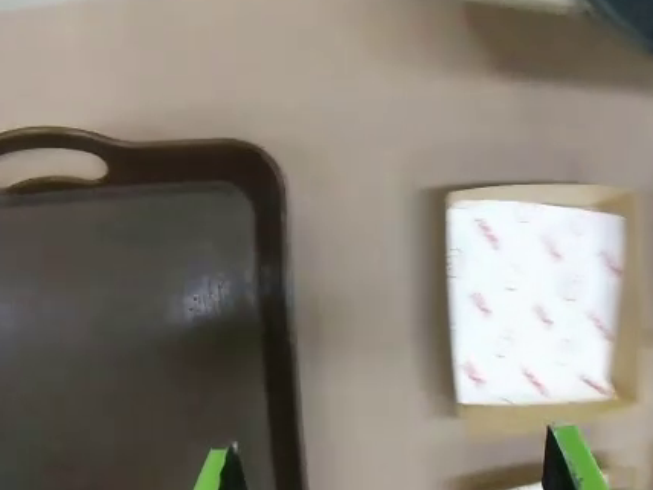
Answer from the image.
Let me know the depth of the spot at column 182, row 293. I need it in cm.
30.8 cm.
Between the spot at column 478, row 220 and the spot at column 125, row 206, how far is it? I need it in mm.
208 mm.
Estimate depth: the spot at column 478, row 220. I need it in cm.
32.4 cm.
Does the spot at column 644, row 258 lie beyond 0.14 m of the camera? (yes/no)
Yes.
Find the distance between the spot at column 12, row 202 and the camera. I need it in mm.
297 mm.
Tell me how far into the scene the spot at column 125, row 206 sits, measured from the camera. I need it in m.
0.305 m.
